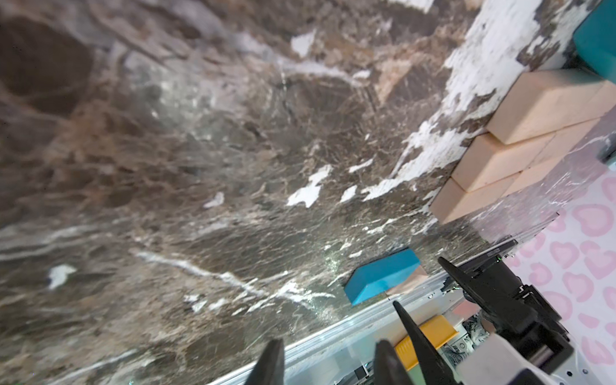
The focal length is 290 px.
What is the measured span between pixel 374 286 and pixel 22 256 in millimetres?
187

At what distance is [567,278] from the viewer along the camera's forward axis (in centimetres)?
64.8

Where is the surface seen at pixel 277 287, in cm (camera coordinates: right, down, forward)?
(-1.7, 5.1, 16.5)

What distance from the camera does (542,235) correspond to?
684mm

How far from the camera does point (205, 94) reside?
2.72 inches

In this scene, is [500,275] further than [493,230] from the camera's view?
Yes

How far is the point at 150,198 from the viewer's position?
83 millimetres

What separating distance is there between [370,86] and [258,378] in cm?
8.5

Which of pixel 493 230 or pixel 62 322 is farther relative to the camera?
pixel 493 230

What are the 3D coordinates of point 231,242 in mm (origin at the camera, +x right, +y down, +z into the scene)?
(-30, 19, 115)

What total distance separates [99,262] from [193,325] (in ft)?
0.243

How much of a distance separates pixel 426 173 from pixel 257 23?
0.121m

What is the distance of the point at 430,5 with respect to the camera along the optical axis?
79 millimetres

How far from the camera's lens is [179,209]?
0.298 feet

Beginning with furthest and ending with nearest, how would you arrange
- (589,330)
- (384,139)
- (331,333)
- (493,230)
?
1. (589,330)
2. (493,230)
3. (331,333)
4. (384,139)

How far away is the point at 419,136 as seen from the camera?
0.123m

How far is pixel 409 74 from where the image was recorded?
9.4 cm

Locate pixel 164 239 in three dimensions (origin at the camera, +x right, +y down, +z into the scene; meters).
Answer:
(-0.046, 0.014, 0.097)

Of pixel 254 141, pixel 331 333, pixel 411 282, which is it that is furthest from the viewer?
pixel 331 333

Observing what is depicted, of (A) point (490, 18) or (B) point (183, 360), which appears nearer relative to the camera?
(A) point (490, 18)

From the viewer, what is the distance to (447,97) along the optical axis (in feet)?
0.370

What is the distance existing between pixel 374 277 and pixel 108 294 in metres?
0.157

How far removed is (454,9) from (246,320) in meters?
0.177
